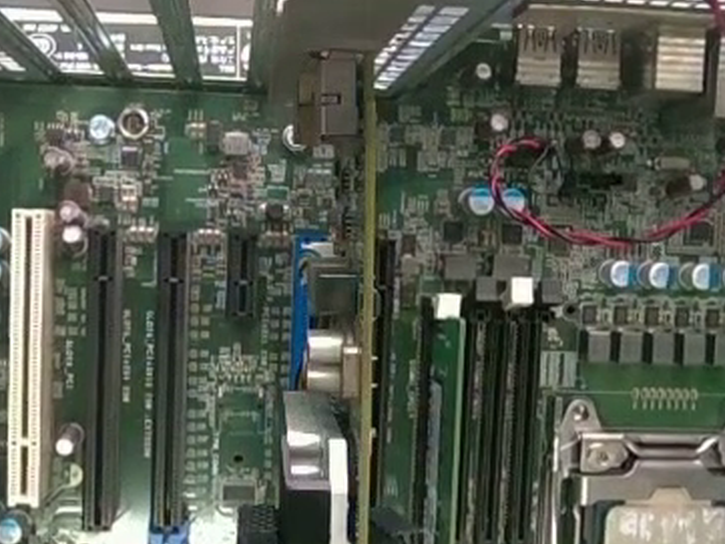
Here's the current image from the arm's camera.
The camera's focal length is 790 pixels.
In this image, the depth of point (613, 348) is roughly 0.253 m.
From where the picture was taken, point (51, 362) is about 0.225 m away.
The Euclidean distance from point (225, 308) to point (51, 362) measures 0.054 m.
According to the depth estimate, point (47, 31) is 0.175 m from the camera.
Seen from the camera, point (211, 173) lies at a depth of 0.236 m.
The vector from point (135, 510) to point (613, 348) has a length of 0.155 m.
